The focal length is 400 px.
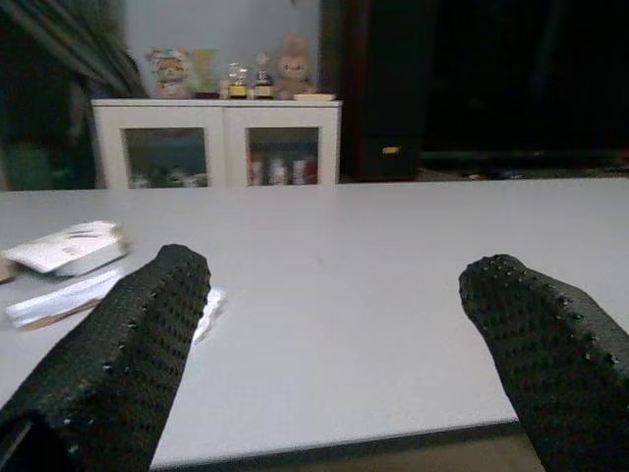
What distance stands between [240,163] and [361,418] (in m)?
1.08

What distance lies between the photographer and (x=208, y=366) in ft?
1.00

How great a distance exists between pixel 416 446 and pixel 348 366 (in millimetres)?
75

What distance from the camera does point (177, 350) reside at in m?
0.08

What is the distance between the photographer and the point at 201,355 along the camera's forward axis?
316 mm

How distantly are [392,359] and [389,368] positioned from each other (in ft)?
0.04

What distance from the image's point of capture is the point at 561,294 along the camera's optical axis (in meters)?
0.07

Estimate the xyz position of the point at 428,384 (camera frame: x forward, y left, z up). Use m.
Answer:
(0.291, -0.083, -0.112)

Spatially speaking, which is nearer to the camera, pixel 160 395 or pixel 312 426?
pixel 160 395

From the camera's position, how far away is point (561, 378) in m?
0.07

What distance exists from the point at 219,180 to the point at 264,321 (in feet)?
3.15

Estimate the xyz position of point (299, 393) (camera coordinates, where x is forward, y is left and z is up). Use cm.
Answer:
(28.1, 1.1, -11.4)

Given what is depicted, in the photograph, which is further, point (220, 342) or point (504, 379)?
point (220, 342)

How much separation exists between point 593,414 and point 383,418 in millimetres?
220

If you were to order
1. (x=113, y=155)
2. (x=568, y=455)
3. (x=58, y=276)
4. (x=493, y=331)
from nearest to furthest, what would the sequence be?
(x=568, y=455) < (x=493, y=331) < (x=58, y=276) < (x=113, y=155)

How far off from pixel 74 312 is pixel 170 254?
35.3 cm

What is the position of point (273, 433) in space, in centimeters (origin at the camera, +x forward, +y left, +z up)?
(24.9, 2.6, -12.6)

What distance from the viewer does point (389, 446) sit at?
252 mm

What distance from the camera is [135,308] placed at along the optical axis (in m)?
0.07

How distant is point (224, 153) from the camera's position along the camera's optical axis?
1.23 meters

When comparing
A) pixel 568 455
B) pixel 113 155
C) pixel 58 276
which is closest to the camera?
pixel 568 455

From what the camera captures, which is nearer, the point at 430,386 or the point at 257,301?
the point at 430,386

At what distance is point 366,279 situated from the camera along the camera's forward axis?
444mm
